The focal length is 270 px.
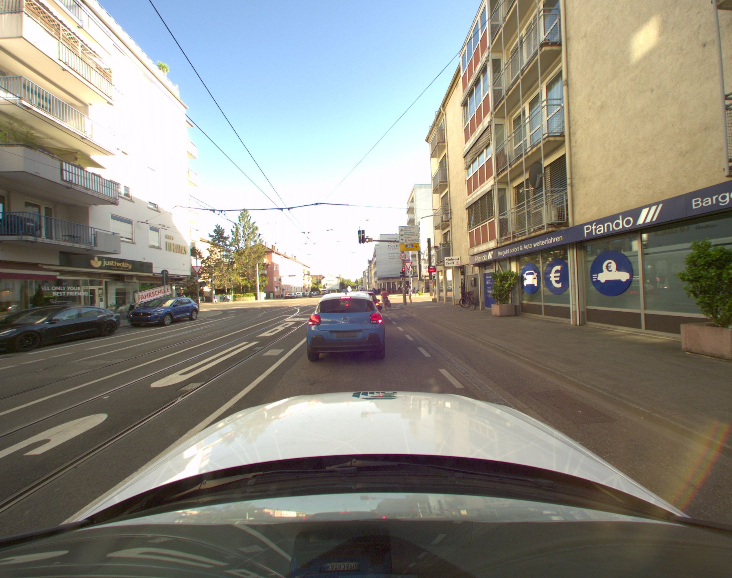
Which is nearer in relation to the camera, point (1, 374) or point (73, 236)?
point (1, 374)

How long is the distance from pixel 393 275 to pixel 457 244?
56197mm

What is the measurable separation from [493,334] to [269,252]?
69.3 meters

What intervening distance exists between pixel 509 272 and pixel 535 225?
7.61 feet

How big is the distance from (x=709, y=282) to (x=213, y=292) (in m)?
65.2

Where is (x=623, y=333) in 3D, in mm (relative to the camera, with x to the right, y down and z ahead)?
(6135, 1106, 6669)

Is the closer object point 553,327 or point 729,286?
point 729,286

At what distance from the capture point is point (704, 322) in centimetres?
487

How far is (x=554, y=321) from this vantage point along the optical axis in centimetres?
928

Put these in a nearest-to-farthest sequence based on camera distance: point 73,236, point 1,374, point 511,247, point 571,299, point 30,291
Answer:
1. point 1,374
2. point 571,299
3. point 511,247
4. point 30,291
5. point 73,236

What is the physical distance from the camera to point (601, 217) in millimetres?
7345

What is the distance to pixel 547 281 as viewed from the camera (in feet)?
31.8

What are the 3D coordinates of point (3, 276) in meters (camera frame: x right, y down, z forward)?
(-14.52, -0.43, 10.83)

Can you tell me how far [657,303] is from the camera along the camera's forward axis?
20.3 feet

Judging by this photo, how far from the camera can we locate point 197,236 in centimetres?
2684

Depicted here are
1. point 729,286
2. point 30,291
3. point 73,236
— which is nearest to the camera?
point 729,286

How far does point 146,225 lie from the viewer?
1945 centimetres

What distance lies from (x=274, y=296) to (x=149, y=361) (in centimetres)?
6566

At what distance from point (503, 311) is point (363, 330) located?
7916 millimetres

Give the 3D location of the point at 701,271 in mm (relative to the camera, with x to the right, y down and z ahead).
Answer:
(5470, -264, 4541)

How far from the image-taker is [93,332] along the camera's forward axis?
11.5 m

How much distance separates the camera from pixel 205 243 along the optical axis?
67010mm

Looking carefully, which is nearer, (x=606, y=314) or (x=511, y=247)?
(x=606, y=314)
